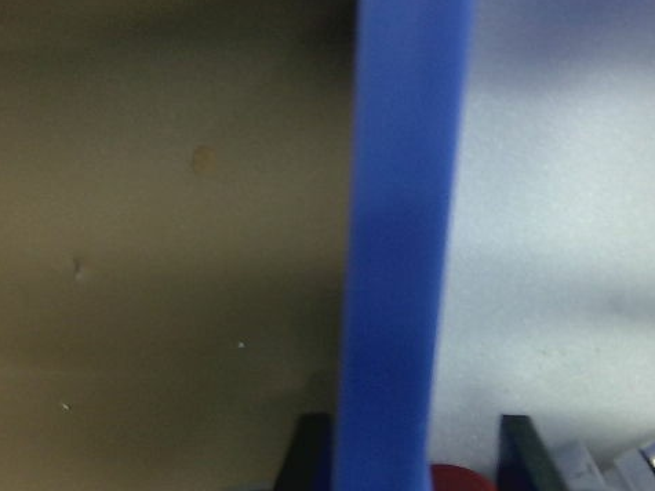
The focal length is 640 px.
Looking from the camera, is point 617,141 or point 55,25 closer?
point 617,141

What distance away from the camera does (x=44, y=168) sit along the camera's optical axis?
0.696 ft

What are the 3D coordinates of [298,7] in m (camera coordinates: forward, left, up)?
(0.194, 0.009, 0.072)

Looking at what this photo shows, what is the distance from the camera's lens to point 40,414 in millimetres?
238

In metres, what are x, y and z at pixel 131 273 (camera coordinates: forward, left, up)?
(0.220, 0.067, -0.010)

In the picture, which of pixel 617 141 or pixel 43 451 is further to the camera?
pixel 43 451

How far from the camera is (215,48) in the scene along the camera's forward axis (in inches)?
7.83

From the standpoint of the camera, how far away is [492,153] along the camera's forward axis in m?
0.181

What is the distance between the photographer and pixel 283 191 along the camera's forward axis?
20.9 cm

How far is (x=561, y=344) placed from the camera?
0.632 ft

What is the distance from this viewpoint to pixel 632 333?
19.1cm

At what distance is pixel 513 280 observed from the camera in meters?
0.188

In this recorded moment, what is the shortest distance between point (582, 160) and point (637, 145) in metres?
0.016

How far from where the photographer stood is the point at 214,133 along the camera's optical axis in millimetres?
205

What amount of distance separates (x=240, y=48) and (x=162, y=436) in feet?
0.462

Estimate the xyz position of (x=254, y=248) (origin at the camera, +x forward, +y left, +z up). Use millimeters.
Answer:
(215, 24, -1)

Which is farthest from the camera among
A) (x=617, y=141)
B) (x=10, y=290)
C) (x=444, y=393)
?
(x=10, y=290)

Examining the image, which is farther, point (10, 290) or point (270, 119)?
point (10, 290)

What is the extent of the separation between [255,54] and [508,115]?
79mm

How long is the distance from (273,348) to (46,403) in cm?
8.7

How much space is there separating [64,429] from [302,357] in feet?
0.307

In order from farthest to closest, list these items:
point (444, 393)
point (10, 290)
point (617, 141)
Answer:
point (10, 290) → point (444, 393) → point (617, 141)

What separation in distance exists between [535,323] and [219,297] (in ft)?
0.343
